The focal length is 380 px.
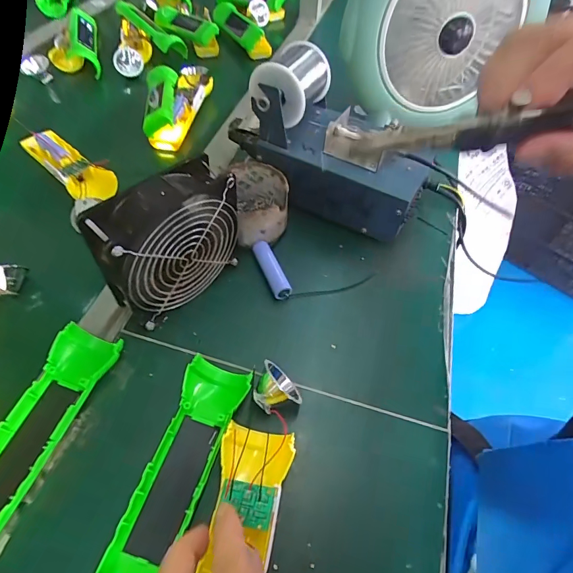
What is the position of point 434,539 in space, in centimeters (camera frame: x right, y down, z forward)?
(10.4, 17.7, 27.0)

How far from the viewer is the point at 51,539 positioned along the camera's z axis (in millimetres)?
253

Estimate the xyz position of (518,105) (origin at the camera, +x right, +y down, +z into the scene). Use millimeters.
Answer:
(99, -78, 165)

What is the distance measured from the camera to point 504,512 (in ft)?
0.764

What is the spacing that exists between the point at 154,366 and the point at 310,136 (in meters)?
0.289

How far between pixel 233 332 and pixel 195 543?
17.6cm

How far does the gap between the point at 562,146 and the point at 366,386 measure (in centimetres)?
22.5

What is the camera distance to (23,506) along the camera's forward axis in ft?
0.876

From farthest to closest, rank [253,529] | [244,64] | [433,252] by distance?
1. [244,64]
2. [433,252]
3. [253,529]

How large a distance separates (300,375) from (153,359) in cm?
12.9

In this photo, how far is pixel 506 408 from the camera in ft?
3.754

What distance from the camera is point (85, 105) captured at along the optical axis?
0.661 m

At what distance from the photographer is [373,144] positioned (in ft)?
1.381

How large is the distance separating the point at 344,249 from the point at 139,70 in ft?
1.603

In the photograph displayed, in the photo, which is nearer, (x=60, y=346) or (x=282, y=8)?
(x=60, y=346)

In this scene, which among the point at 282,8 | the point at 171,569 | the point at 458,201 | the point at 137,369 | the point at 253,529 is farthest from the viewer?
the point at 282,8

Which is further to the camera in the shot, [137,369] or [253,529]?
[137,369]

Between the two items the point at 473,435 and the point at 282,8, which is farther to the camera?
the point at 282,8

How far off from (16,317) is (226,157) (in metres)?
0.310

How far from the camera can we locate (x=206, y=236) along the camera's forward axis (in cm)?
32.8

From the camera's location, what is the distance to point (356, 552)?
0.865 ft

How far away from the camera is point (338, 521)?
0.903ft

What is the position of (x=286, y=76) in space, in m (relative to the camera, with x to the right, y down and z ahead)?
(0.000, -0.205, 0.376)
